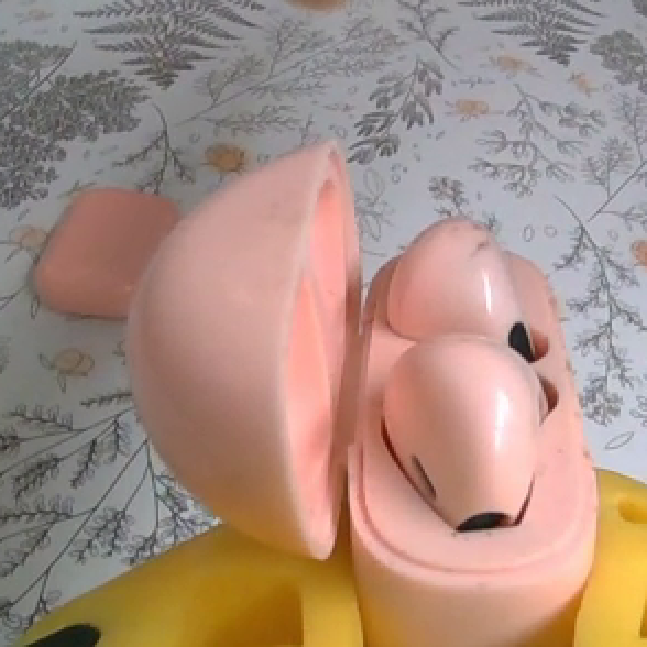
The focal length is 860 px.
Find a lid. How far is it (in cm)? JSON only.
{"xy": [249, 340], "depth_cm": 6.2}
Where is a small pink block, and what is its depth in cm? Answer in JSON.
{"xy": [102, 256], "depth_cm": 31.6}
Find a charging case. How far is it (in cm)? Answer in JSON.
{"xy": [476, 615], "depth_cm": 6.3}
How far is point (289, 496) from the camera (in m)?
0.061
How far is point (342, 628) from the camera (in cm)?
6.3
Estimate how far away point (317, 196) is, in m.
0.077
